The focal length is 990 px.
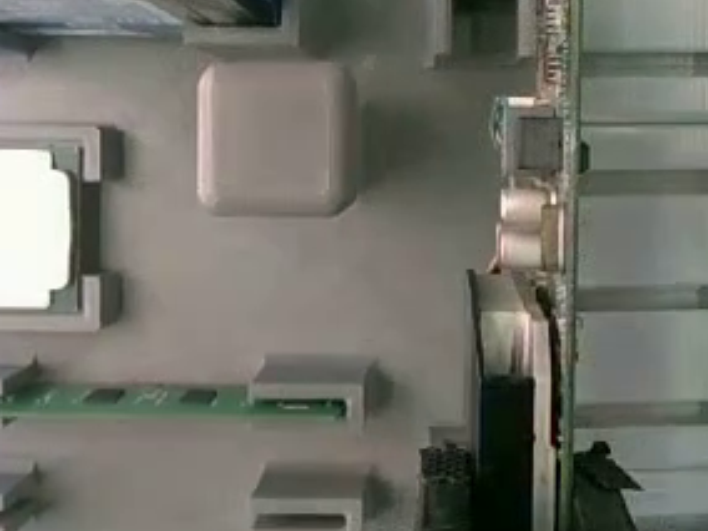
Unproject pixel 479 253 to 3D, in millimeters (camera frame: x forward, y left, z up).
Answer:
(328, -42, 4)

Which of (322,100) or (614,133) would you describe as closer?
(322,100)

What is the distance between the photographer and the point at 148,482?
342 millimetres

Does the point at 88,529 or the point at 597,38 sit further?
the point at 88,529

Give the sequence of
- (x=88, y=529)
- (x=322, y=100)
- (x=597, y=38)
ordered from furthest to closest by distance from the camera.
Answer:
(x=88, y=529)
(x=597, y=38)
(x=322, y=100)

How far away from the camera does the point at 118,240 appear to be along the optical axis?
0.335 m

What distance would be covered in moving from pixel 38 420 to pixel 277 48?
0.480 ft

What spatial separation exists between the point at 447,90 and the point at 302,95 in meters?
0.145

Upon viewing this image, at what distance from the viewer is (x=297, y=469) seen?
33.5cm

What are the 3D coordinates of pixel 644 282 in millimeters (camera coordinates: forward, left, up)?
(328, -99, -6)

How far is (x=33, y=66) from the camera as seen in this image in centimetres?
33.0

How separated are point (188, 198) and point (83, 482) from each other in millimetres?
101

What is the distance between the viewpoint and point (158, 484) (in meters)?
0.342

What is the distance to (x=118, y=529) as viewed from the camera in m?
0.345

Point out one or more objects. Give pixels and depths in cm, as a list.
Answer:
- holder plate (180, 332): 33.7 cm
- processor (6, 225): 32.1 cm
- green memory stick (105, 402): 32.1 cm
- gpu (527, 370): 14.1 cm

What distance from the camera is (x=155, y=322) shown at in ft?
1.107

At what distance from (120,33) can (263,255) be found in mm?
84

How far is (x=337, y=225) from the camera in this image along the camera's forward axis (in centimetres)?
33.0
